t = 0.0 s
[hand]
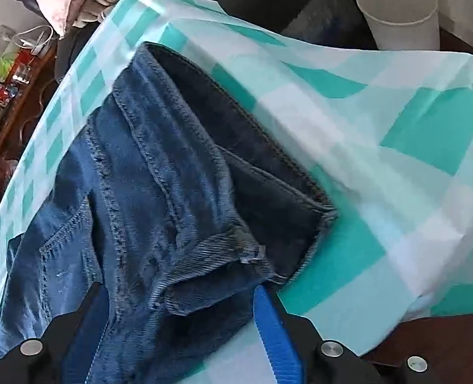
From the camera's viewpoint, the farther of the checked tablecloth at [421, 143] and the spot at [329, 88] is the spot at [329, 88].
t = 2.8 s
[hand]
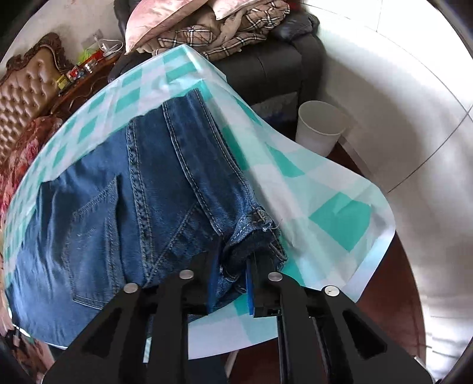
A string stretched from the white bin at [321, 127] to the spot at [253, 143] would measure 75.0 cm.
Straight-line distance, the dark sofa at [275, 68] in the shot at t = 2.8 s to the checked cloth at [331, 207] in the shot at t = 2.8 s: 62.1 cm.
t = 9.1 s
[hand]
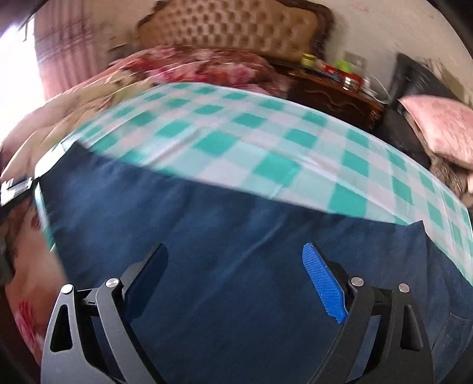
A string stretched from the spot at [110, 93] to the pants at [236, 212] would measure 90.1 cm.
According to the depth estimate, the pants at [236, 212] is 19.0 cm from the camera.
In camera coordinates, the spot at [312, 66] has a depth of 90.5 cm.
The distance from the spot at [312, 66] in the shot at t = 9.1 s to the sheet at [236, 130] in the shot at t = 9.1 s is 106.1 cm.
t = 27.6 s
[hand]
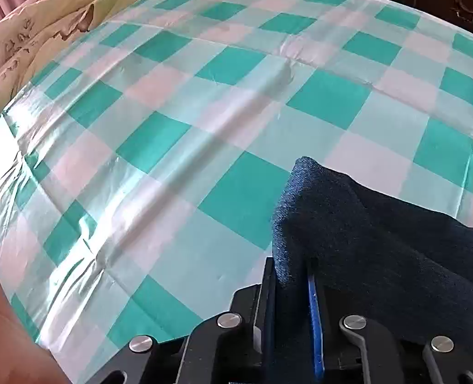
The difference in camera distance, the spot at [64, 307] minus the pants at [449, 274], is 5.8 cm.
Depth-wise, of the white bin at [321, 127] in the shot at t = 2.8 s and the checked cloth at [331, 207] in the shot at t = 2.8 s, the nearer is the checked cloth.
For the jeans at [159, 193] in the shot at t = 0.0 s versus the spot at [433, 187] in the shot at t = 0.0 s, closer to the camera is the spot at [433, 187] in the shot at t = 0.0 s.
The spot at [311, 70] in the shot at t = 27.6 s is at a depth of 24.6 cm.
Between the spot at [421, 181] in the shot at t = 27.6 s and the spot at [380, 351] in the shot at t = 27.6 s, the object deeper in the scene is the spot at [421, 181] in the shot at t = 27.6 s.
